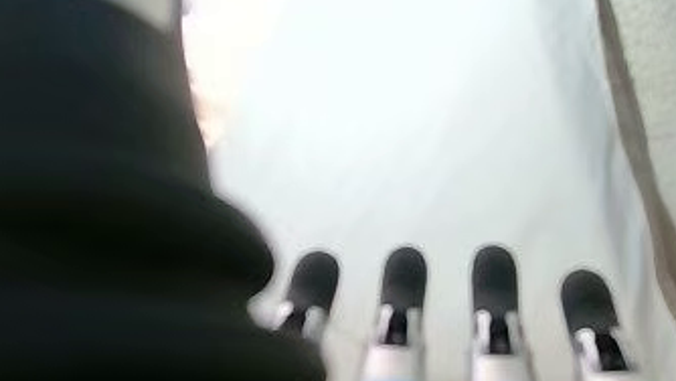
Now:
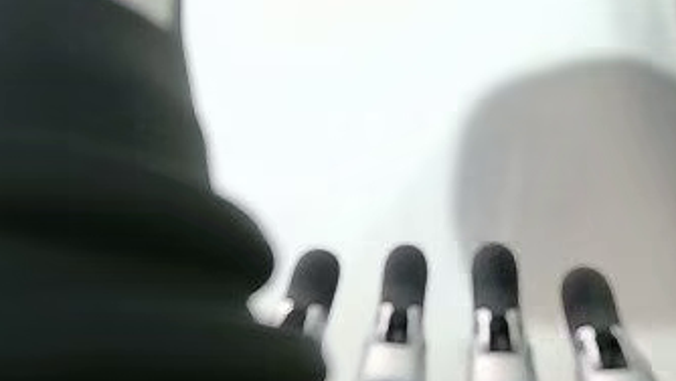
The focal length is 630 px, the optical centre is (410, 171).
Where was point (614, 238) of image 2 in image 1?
[569, 236]
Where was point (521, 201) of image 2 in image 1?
[508, 215]
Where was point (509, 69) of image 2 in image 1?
[498, 123]
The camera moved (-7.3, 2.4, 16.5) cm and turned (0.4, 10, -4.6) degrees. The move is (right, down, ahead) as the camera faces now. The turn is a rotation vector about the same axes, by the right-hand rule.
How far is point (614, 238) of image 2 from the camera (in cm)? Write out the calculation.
In image 1: (569, 236)
Lens distortion: small
With the camera's turn undone = (569, 236) rotated by (-0.4, -10, 4.6) degrees = (450, 247)
Shift in x = 450 − 614 = -164 px
Pixels from centre = 450 − 410 = 40 px
Depth = (focal length × move right − pixels from centre × move ahead) / shift = (630 × (-7.3) − 40 × 16.5) / (-164) = (-4599 − 660) / (-164) = -5259 / (-164) = 32.1 cm
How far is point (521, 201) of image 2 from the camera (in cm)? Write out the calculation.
In image 1: (508, 215)
Lens distortion: small
With the camera's turn undone = (508, 215) rotated by (-0.4, -10, 4.6) degrees = (393, 222)
Shift in x = 393 − 521 = -128 px
Pixels from centre = 393 − 410 = -17 px
Depth = (focal length × move right − pixels from centre × move ahead) / shift = (630 × (-7.3) − (-17) × 16.5) / (-128) = (-4599 − (-280.5)) / (-128) = -4318.5 / (-128) = 33.7 cm
